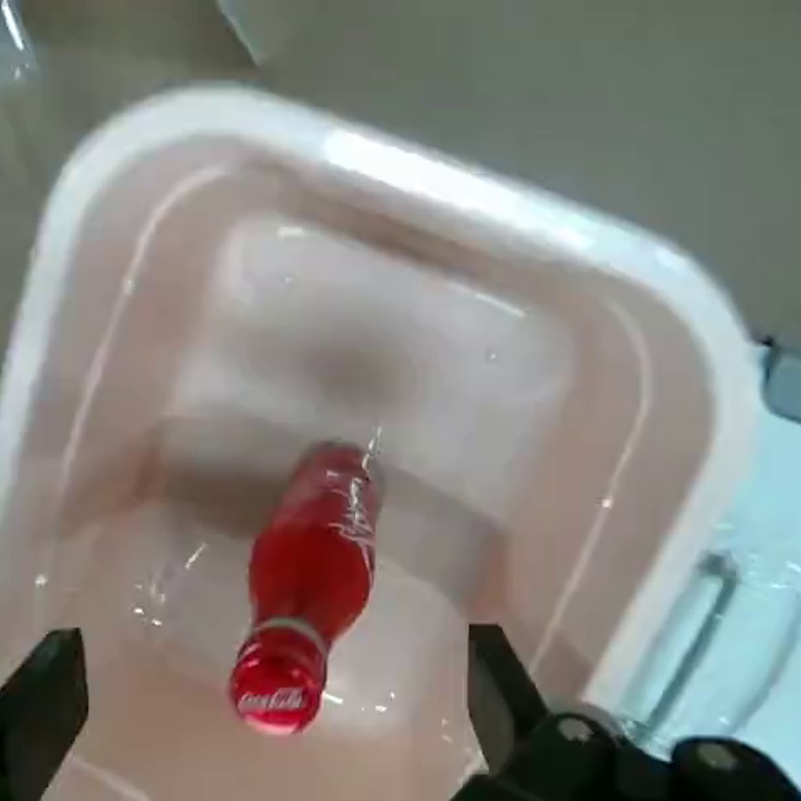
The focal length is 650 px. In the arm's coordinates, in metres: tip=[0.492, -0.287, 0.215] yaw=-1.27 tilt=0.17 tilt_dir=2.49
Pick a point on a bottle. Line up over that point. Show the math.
Bottle: pixel (312, 554)
Where the gripper would land: (354, 424)
Gap right in the image ≈ -0.006 m
Gap up in the image ≈ -0.021 m
Image right, in the arm's axes = (cos(yaw), sin(yaw)) = (cos(-1.27), sin(-1.27)) = (0.296, -0.955)
Image up, in the arm's axes = (-sin(yaw), cos(yaw)) = (0.955, 0.296)
Move = gap right × image right + gap up × image up = -0.006 × (0.296, -0.955) + (-0.021) × (0.955, 0.296) = (-0.022, 0.000) m
Target = tip + move = (0.492, -0.287) + (-0.022, 0.000) = (0.470, -0.287) m
Distance to move = √((-0.022)² + 0.000²) = 0.022 m
Lined up already (within 0.02 m)? 0.022 ≥ 0.02, so no
